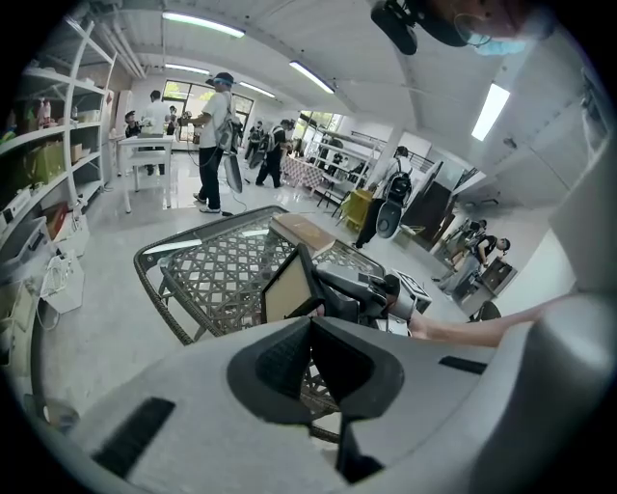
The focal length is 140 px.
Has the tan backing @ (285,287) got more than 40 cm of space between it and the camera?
no
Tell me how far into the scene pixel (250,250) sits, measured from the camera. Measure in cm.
41.0 cm
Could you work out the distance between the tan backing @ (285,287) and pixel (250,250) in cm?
22.4 cm
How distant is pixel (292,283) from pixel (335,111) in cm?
560.0 cm
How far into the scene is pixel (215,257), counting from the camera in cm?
34.0 cm
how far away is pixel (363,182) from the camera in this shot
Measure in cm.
347.3 cm
